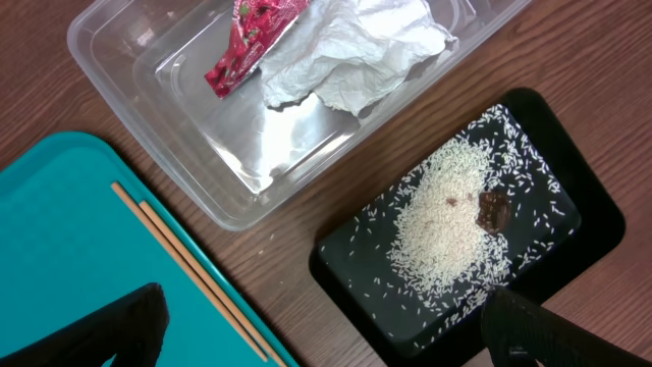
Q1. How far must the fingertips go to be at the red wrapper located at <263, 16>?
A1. 26.5 cm

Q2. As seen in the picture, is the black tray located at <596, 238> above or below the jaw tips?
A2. above

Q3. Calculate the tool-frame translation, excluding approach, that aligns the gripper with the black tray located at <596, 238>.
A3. right: 28.4 cm, then down: 12.4 cm

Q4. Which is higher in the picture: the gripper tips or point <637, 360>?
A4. the gripper tips

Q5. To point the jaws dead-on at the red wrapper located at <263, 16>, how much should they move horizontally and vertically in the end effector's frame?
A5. left: 5.3 cm, then up: 8.3 cm

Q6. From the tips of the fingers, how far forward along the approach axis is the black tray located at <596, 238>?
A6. 21.7 cm

